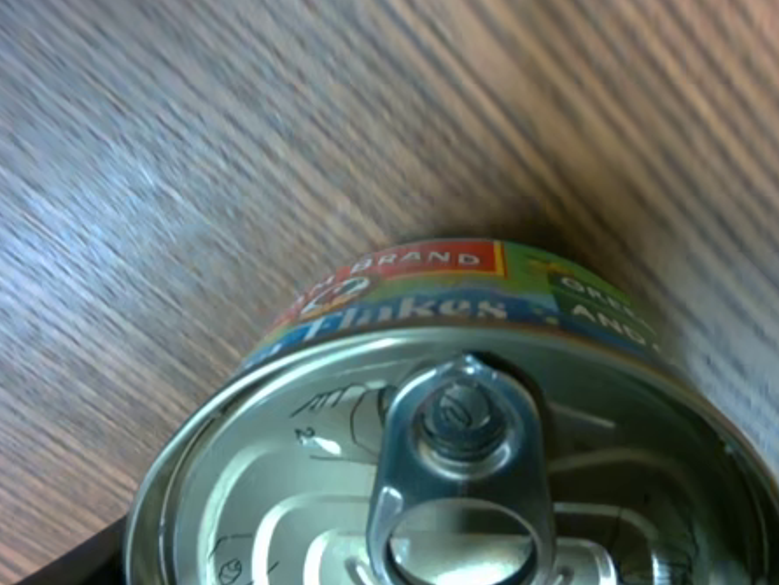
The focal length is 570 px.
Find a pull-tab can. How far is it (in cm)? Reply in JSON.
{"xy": [456, 445], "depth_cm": 5.8}
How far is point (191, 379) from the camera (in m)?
0.094
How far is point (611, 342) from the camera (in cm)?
6.0
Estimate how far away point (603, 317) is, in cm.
6.6
